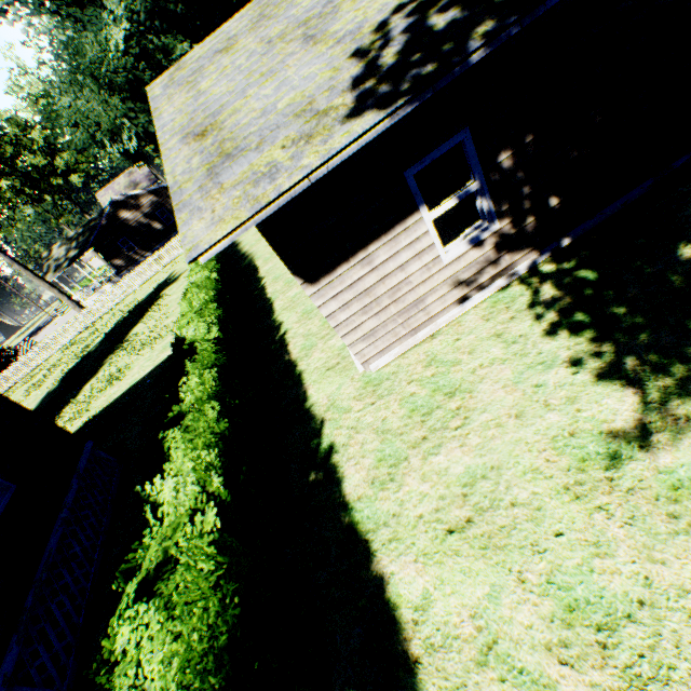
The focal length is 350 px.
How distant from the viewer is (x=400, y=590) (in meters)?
3.76

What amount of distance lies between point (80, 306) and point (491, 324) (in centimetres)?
3545

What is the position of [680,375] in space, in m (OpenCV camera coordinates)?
(3.63, 0.32, 3.75)

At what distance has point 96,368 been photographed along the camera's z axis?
18.2m

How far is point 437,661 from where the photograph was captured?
3199 millimetres

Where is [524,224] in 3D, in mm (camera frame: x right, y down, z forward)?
(2909, -1978, 5625)

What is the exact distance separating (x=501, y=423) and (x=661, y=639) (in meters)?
2.23

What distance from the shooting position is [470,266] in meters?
5.77

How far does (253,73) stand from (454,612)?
734 cm

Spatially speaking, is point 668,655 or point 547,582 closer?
point 668,655

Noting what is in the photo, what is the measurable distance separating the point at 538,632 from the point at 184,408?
5336 millimetres

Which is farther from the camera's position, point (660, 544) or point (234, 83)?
point (234, 83)

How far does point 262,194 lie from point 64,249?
45.1 metres

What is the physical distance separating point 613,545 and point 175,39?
2655 cm

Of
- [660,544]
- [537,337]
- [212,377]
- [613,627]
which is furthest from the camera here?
[212,377]

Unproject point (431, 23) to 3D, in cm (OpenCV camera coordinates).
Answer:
(91, -340, 364)

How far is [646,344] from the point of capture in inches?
164

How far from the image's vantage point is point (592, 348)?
4488 mm

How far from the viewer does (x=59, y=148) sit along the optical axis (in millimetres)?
46344

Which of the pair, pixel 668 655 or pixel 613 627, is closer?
pixel 668 655

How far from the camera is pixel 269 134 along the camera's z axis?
13.1ft

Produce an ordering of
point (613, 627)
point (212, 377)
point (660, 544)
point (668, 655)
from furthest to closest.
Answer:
point (212, 377)
point (660, 544)
point (613, 627)
point (668, 655)

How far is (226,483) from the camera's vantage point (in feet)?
14.8
